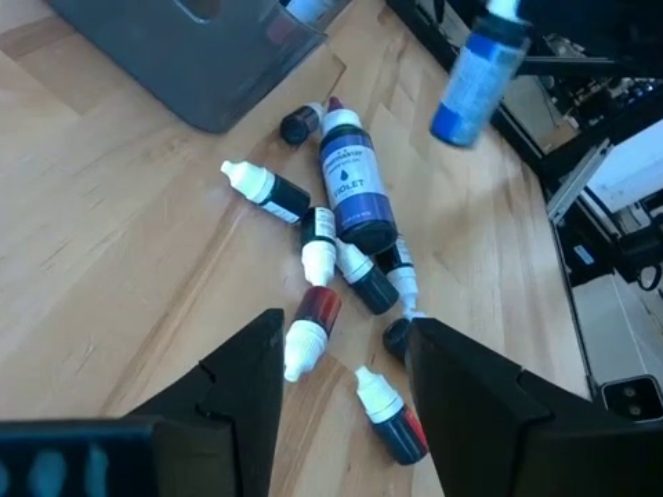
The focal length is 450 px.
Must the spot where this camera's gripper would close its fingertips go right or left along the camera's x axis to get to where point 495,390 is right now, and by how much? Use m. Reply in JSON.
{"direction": "right", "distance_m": 0.020}

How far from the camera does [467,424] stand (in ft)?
0.249

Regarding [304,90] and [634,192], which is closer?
[304,90]

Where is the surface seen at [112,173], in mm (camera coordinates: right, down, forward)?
(-88, -30, 175)

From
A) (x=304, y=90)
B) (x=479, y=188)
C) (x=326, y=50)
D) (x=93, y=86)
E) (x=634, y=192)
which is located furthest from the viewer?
(x=634, y=192)

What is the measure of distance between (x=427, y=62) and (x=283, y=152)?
0.392 metres

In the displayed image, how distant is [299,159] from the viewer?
272 mm

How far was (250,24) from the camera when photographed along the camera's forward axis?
0.171 m

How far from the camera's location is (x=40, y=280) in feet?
0.449

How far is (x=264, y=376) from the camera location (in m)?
0.074

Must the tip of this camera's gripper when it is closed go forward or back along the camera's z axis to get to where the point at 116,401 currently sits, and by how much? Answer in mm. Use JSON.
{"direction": "forward", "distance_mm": 27}

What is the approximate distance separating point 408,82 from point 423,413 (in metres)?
0.452

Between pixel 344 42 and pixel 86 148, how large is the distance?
308mm

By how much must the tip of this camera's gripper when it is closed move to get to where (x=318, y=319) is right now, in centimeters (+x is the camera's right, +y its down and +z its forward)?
(-1.0, 1.1, 8.4)

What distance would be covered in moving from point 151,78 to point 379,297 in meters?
0.154

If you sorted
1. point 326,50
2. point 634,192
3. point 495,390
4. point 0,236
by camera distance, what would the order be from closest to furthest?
point 495,390 < point 0,236 < point 326,50 < point 634,192

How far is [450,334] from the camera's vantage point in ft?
0.303

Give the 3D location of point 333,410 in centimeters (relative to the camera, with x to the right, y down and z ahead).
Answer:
(0.1, 7.2, 19.7)

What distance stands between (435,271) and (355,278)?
10.6 centimetres

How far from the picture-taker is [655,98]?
23.52 inches

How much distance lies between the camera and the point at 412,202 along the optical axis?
0.354 meters

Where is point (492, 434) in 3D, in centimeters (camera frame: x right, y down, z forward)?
(2.4, 2.8, 6.8)

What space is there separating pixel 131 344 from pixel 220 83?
0.118 m

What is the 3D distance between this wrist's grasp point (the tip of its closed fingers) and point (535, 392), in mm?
49

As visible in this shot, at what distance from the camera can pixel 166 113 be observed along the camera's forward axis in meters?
0.211

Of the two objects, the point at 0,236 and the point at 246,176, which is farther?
the point at 246,176
